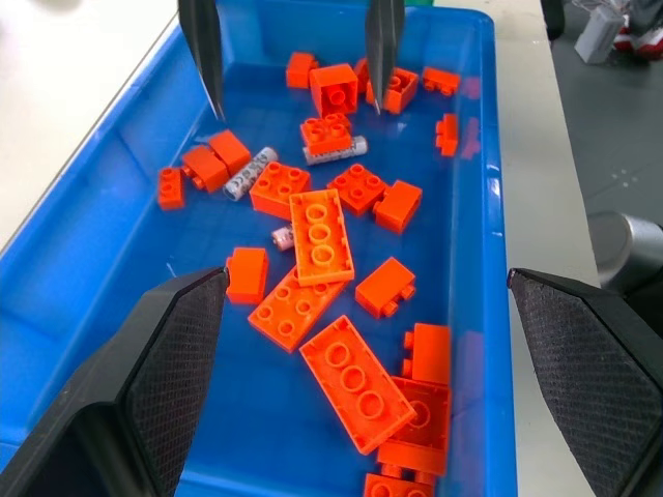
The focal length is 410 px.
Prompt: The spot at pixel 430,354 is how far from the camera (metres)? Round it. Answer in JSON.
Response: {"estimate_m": 0.20}

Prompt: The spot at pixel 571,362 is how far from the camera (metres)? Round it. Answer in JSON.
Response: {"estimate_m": 0.08}

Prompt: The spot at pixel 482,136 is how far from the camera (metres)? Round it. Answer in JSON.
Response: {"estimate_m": 0.23}

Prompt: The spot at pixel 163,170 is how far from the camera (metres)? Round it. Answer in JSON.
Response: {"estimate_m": 0.27}

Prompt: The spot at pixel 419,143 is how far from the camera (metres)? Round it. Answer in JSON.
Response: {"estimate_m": 0.30}

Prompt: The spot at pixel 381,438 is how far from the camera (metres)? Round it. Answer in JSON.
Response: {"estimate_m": 0.17}

